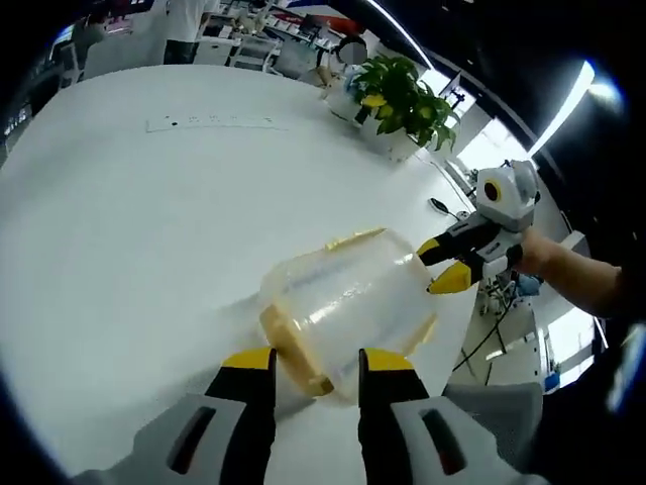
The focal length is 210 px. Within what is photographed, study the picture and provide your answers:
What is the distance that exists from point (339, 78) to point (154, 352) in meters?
0.932

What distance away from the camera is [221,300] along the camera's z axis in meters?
0.172

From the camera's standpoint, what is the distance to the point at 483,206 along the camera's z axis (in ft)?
0.681

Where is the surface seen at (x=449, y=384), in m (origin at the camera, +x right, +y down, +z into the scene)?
(0.213, 0.220, 0.251)

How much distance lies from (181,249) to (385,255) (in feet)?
0.634

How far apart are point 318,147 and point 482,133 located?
5755 millimetres

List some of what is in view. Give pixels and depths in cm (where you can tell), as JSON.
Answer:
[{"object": "flat white strip", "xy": [212, 123], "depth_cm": 30.4}, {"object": "potted plant", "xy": [404, 96], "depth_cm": 44.7}, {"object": "yellow latch", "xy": [291, 354], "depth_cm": 10.9}, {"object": "clear plastic container", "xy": [348, 298]}, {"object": "white table", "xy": [121, 232]}]

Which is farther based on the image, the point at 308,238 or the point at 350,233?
the point at 350,233

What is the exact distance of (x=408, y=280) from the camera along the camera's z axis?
0.188 metres

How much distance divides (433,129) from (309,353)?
66.9 centimetres

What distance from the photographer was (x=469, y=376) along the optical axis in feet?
5.075

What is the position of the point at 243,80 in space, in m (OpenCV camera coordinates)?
(-0.258, -0.574, 0.520)

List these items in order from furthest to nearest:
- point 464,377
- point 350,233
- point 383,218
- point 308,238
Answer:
point 464,377, point 383,218, point 350,233, point 308,238

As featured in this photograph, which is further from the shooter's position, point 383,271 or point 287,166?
point 287,166

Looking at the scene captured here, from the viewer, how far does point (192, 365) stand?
5.01 inches

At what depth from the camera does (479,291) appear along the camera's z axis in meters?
2.532

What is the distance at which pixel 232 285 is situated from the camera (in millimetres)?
185

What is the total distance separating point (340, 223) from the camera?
0.315m
